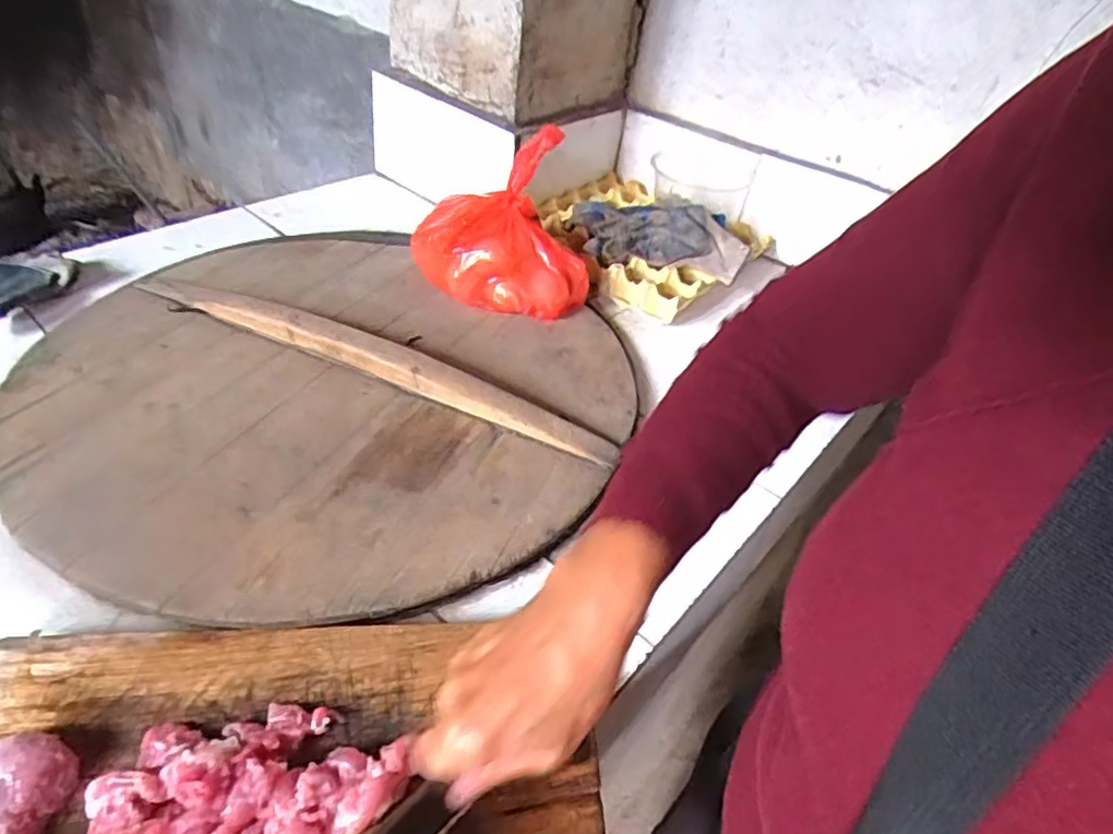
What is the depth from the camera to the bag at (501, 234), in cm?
72.6
